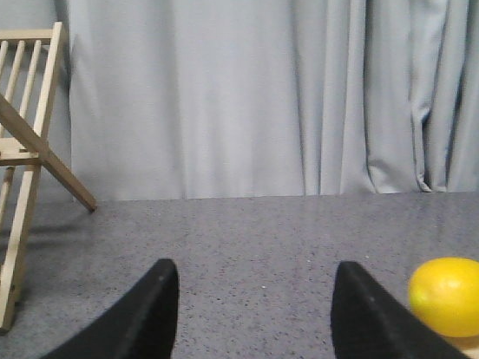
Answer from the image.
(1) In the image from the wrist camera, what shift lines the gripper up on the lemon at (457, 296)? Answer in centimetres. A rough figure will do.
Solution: right by 16; down by 14
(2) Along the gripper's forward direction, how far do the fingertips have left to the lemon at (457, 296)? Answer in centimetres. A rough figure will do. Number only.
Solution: 18
